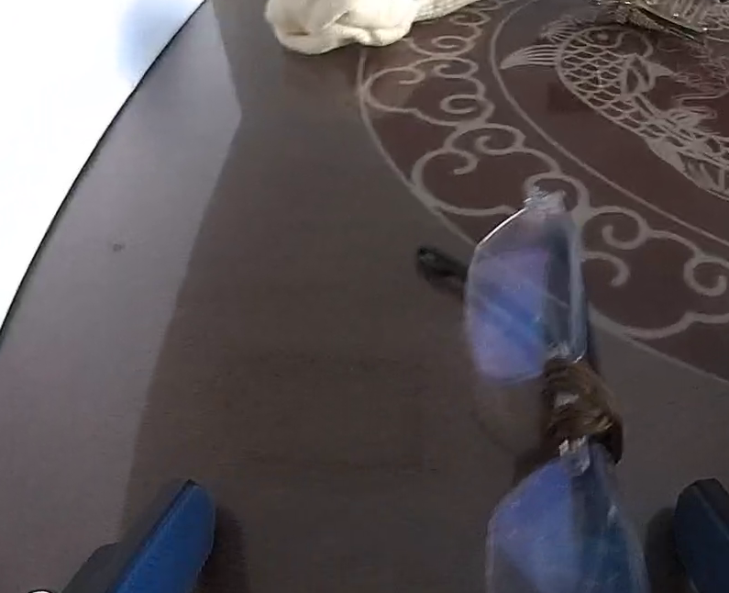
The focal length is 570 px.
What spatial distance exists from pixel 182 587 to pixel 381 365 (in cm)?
6.8

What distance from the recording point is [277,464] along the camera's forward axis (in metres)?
0.121

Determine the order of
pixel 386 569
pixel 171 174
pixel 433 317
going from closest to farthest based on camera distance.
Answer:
pixel 386 569 → pixel 433 317 → pixel 171 174

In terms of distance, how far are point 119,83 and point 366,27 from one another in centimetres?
11.4

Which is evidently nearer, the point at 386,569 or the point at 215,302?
the point at 386,569

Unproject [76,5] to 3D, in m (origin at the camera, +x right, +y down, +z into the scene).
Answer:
(-0.120, -0.117, 0.186)

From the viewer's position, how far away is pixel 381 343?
0.450ft

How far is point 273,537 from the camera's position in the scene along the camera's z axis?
0.111 metres

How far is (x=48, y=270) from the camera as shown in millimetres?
174

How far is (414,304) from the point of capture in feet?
0.470

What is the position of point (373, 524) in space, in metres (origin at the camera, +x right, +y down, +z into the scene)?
(0.001, 0.047, 0.110)

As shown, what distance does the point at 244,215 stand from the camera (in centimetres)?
17.2

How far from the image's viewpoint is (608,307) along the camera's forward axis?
5.32 inches

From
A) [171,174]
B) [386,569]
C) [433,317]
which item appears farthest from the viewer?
[171,174]

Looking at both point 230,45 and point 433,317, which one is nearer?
point 433,317

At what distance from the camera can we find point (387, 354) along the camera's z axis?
0.443 ft

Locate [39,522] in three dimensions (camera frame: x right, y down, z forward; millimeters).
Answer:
(-84, 55, 118)

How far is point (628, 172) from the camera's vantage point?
16.4cm

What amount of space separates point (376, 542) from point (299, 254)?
0.272 feet

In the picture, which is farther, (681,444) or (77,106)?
(77,106)

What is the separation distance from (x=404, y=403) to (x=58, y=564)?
0.094 meters

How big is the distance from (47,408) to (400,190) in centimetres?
12.2
